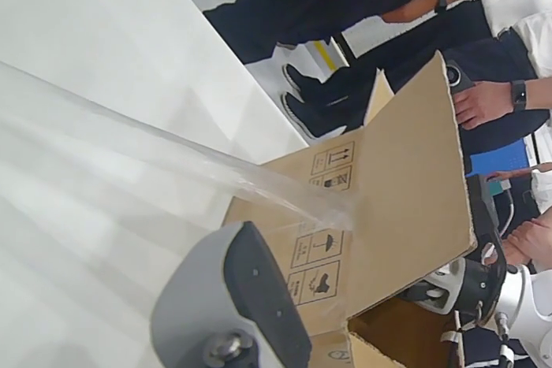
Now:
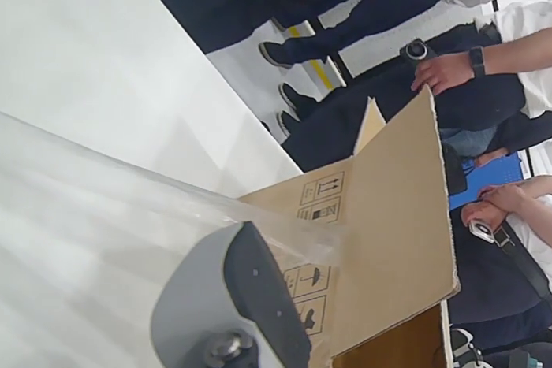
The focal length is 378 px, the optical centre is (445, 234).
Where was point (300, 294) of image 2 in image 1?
[314, 260]
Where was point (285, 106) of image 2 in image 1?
[289, 87]
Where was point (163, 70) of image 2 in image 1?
[171, 39]
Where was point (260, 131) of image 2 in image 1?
[268, 103]
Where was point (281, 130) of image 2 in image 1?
[285, 110]
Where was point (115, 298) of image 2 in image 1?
[130, 263]
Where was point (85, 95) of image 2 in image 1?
[95, 61]
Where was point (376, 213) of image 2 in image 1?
[389, 180]
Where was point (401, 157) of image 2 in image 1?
[414, 124]
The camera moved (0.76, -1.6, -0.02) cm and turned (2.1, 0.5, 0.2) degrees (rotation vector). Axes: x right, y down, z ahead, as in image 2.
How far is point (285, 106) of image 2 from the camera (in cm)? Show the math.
Match in image 1: (289, 87)
Lens distortion: small
Without the rotation = (289, 87) rotated by (-2.1, -0.5, -0.2) degrees = (287, 103)
Disparity in y = 103 − 106 = -3 px, too small to triangulate
Estimated depth ≈ 186.8 cm
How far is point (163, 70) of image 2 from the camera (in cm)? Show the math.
Match in image 1: (171, 39)
Lens distortion: too large to triangulate
Estimated depth ≈ 39.2 cm
